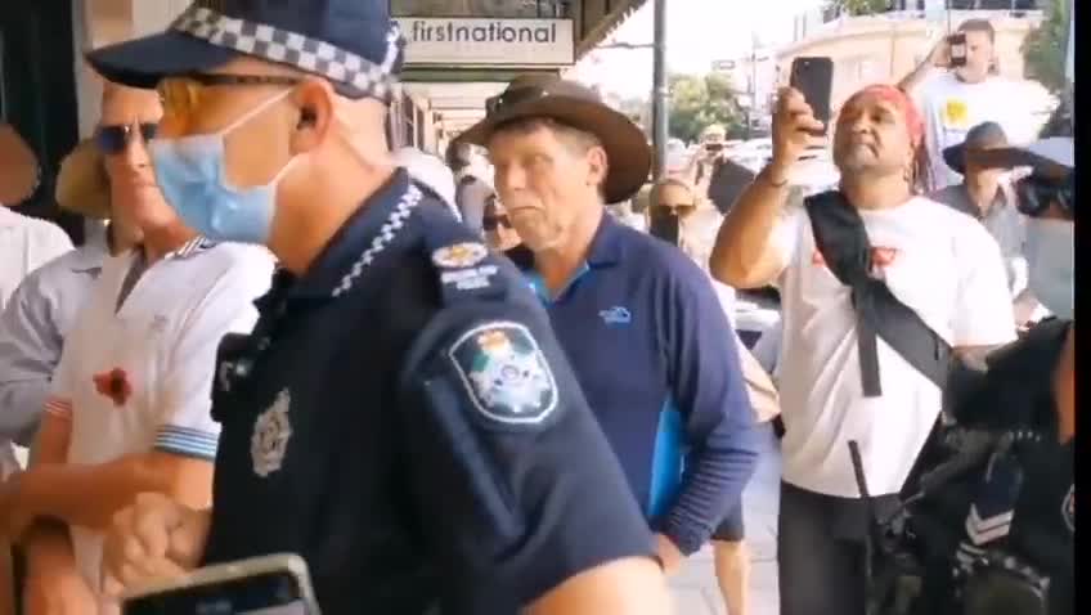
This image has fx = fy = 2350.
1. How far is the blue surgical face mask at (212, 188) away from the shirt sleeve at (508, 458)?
Straight line: 0.46 meters.
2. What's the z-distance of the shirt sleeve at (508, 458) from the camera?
2.03 meters from the camera.
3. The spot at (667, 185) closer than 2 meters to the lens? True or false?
false
